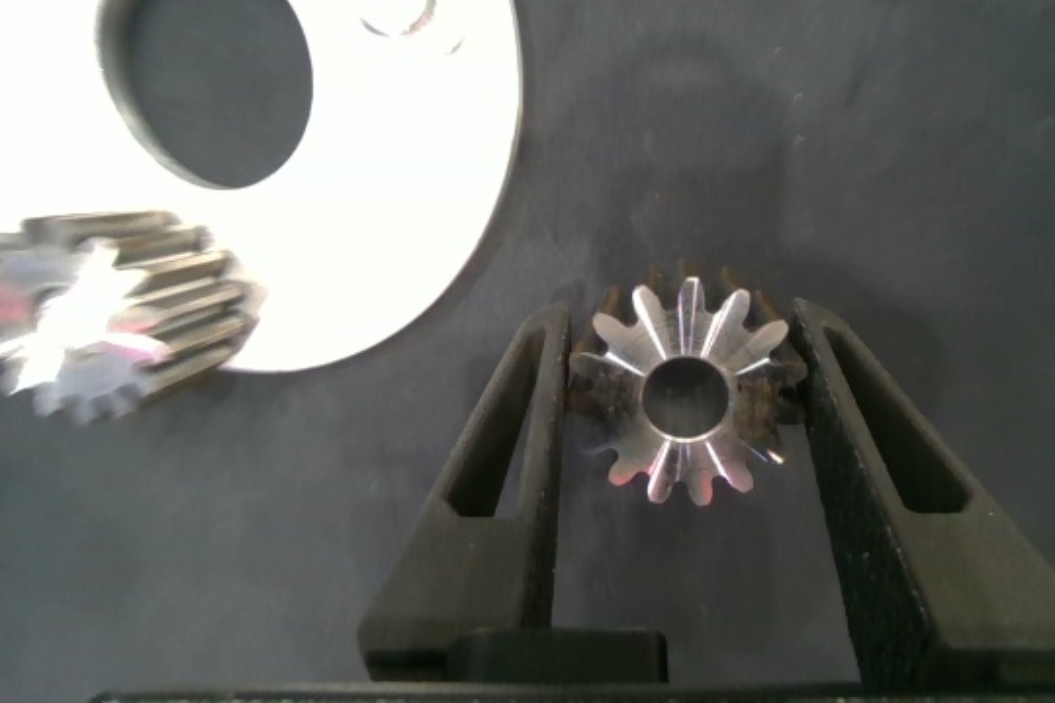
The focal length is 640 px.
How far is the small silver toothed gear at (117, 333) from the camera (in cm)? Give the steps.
True size ≈ 4.2 cm
Edges: (112, 213), (121, 415)
Size in pixels = sqrt((121 - 112)^2 + (415 - 213)^2) = 202 px
Depth = focal length * true size / size in pixels = 640 * 4.2 / 202 = 13.3 cm
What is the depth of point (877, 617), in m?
0.08
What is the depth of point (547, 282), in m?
0.15
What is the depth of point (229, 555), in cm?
18.3
